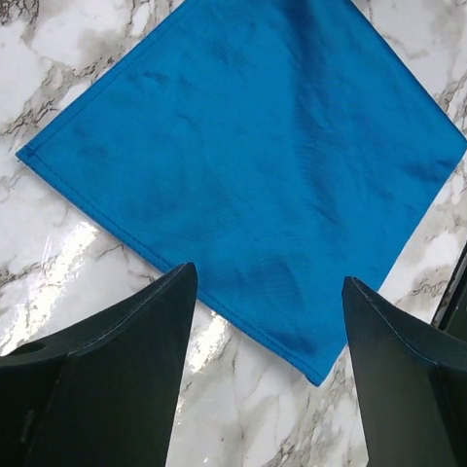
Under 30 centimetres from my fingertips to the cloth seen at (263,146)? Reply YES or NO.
YES.
